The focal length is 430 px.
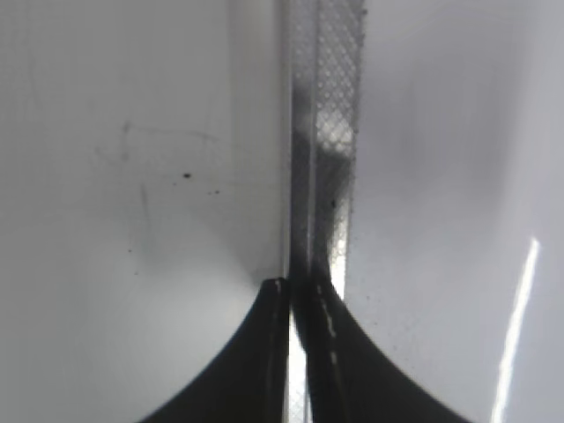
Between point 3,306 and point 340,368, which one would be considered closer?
point 340,368

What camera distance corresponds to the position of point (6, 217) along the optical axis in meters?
0.105

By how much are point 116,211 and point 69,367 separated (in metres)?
0.051

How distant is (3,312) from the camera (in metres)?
0.114

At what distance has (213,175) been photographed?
104 mm

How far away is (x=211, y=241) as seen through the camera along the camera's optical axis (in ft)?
0.361

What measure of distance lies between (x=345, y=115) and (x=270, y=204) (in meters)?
0.028

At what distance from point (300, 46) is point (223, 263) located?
0.186ft

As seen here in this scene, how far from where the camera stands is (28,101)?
0.097 meters

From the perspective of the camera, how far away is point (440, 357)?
12.7 cm

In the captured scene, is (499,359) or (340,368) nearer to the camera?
(340,368)

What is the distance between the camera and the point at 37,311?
0.115 m

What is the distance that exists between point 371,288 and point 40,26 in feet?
0.327

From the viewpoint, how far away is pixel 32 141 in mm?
99

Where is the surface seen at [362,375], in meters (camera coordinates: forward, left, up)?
(0.074, -0.014, -0.030)

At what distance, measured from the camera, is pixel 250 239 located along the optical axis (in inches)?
4.35

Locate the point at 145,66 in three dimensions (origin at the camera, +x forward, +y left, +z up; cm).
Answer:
(9.6, 3.0, 2.9)

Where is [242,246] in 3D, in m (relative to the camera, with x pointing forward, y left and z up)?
(0.111, 0.010, -0.013)
